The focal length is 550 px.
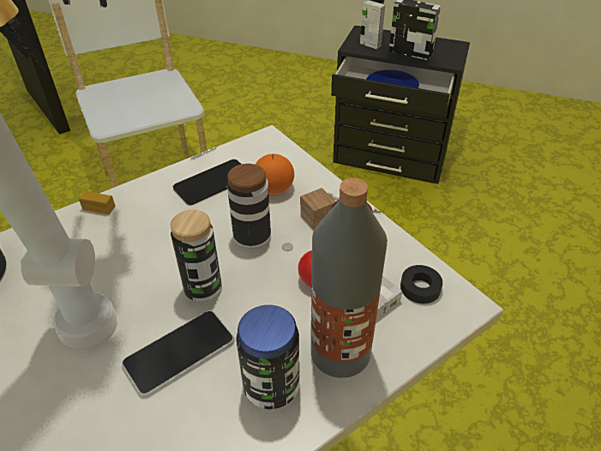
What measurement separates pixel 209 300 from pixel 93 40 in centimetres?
173.2

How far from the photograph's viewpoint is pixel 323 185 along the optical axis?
1.073 meters

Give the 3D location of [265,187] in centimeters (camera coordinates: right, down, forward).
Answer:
(-5.6, -6.1, 87.8)

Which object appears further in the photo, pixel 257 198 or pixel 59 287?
pixel 257 198

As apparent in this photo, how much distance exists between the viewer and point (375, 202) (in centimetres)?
247.0

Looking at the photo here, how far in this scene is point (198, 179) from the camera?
1.074 metres

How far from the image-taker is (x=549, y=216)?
2398 mm

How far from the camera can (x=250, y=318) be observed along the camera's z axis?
67.6 centimetres

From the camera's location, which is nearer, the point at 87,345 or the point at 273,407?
the point at 273,407

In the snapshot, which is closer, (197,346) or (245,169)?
(197,346)

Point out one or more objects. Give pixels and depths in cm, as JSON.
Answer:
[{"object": "block", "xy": [97, 202], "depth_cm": 99.7}, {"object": "bottle", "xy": [346, 283], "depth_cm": 62.6}, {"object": "jar", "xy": [196, 255], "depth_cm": 78.8}]

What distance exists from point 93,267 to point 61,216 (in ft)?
1.002

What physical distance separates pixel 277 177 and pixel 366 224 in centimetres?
43.0

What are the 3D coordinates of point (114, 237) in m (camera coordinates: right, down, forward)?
(-0.327, 0.022, 0.970)

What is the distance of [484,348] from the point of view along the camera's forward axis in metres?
1.906

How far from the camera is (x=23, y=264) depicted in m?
0.704

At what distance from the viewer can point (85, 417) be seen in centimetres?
72.9

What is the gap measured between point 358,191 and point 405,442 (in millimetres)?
1320
